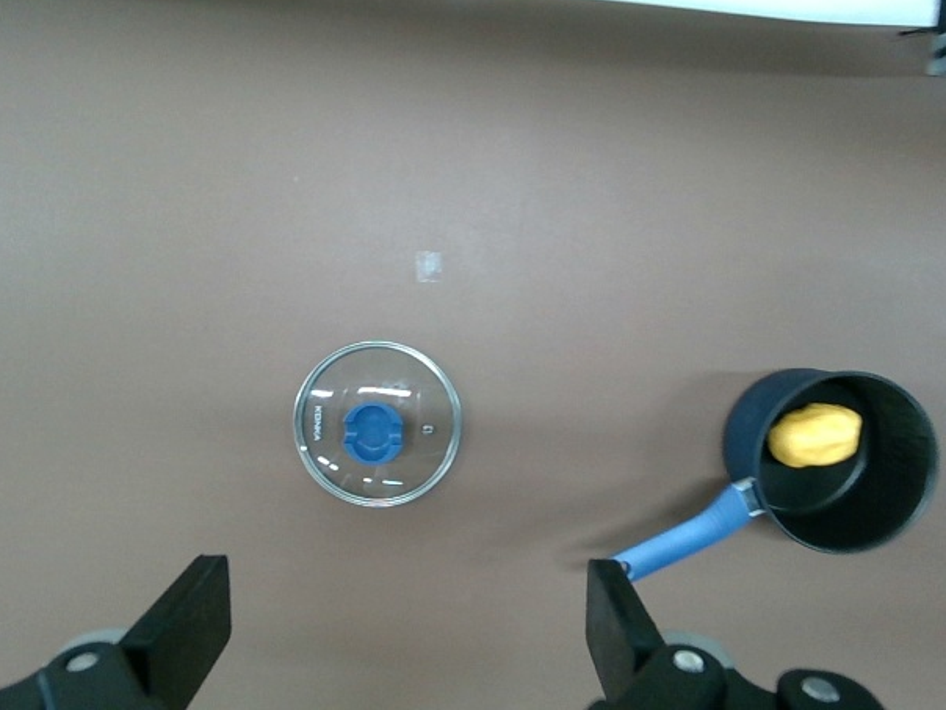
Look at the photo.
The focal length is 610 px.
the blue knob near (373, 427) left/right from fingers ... 6.3 cm to the left
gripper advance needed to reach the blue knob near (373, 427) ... 40.9 cm
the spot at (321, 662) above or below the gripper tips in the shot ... below
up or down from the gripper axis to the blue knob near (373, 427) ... down
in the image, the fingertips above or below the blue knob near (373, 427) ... below
